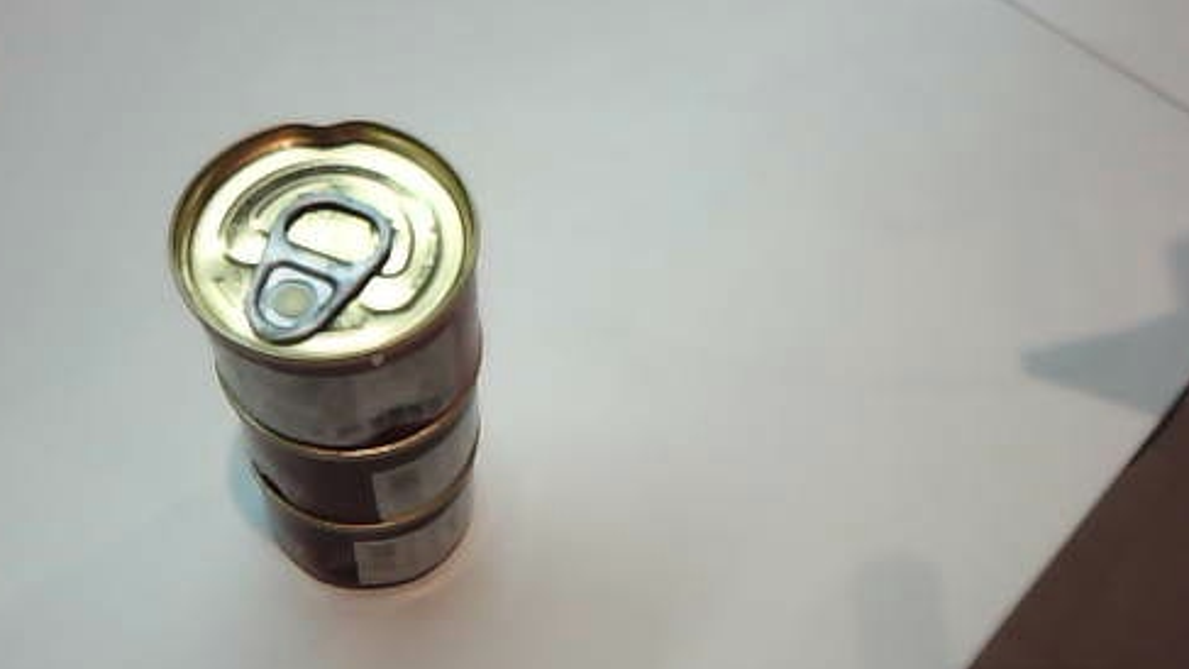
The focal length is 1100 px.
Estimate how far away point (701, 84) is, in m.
0.387
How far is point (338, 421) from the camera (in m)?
0.210
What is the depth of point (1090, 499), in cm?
31.1
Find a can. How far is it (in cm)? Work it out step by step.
Location: (325, 242)
Edge pixels: (321, 128), (329, 446)
Size in the image = √((329 − 321)² + (446 − 128)²) = 318 px
Actual size ≈ 6.0 cm
Depth = focal length × actual size / size in the image = 1100 × 6.0 / 318 = 20.8 cm
